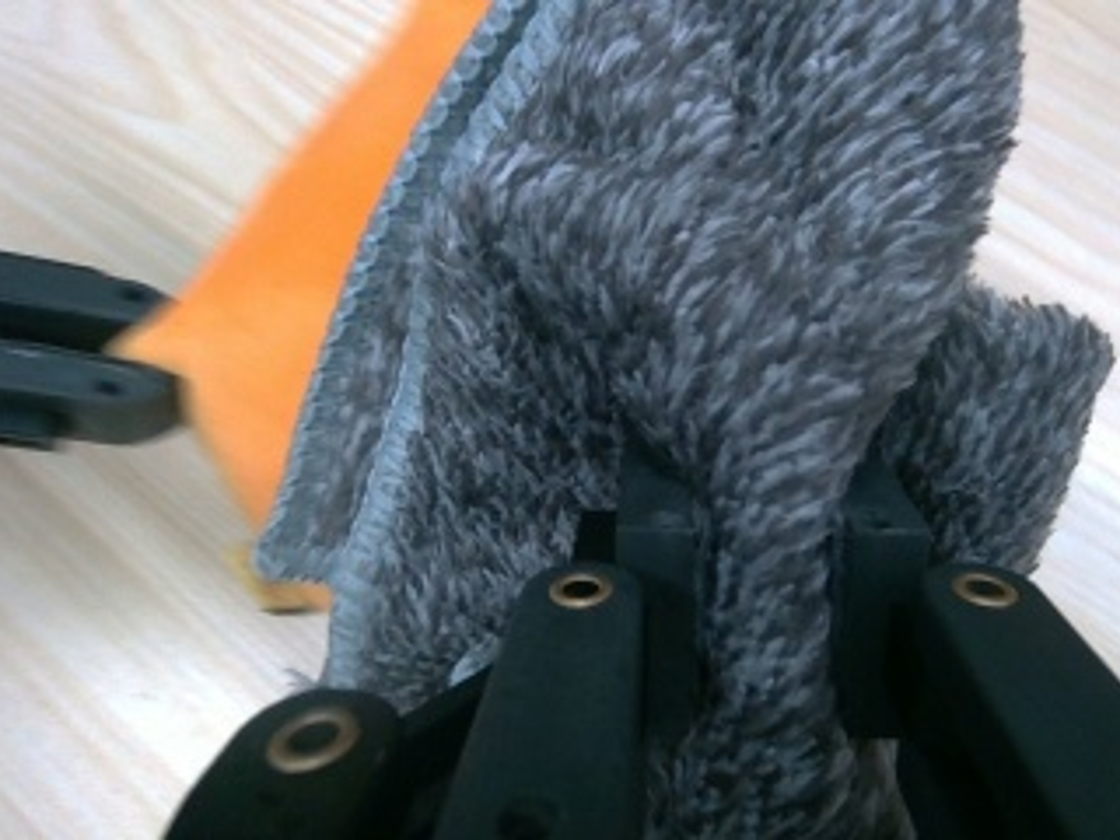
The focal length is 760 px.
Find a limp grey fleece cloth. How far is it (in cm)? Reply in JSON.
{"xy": [677, 225], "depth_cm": 8.1}
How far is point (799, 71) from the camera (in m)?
0.081
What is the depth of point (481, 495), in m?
0.096
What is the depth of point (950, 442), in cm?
9.1
